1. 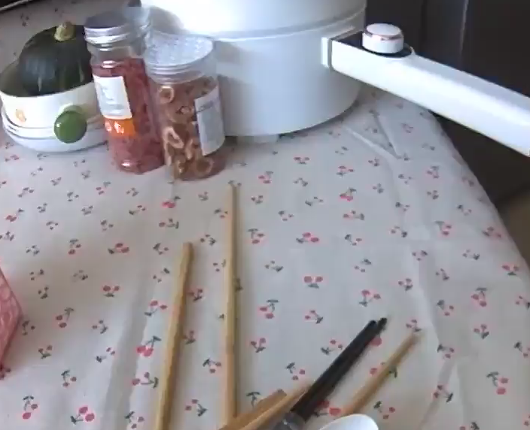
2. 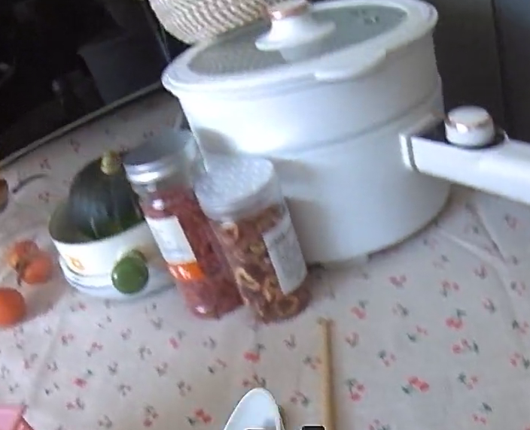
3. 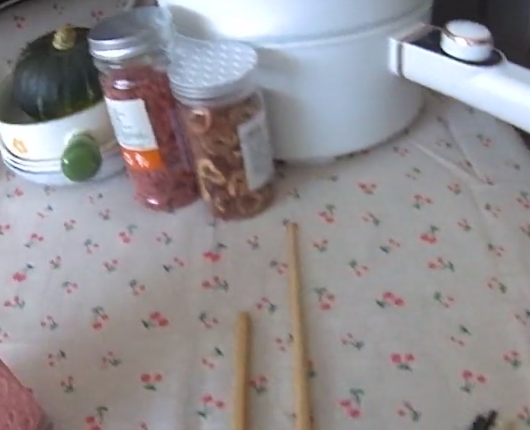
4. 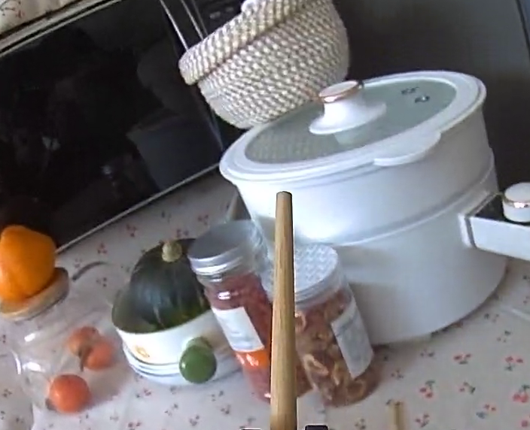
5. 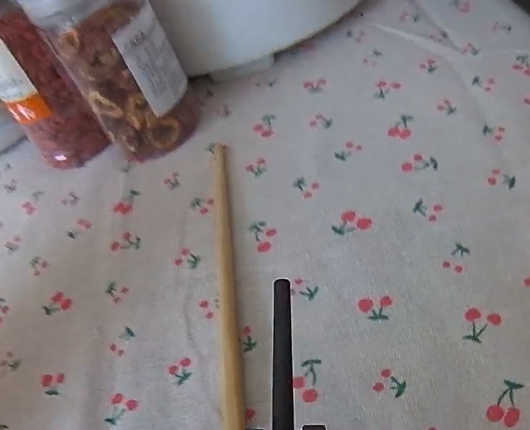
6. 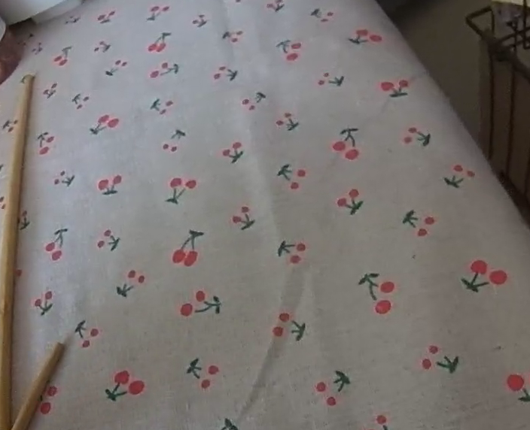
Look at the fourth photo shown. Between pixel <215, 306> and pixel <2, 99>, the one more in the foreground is pixel <215, 306>.
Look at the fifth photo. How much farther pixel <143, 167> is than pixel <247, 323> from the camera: 8.9 centimetres.
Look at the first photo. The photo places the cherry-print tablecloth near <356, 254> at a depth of 42.3 centimetres.
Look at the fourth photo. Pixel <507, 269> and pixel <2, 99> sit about 57.0 centimetres from each other.
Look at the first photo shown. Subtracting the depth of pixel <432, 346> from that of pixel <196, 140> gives 13.9 centimetres.
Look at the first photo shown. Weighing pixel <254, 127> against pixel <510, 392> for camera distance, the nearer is pixel <510, 392>.
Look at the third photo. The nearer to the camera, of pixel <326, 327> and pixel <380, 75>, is pixel <326, 327>.
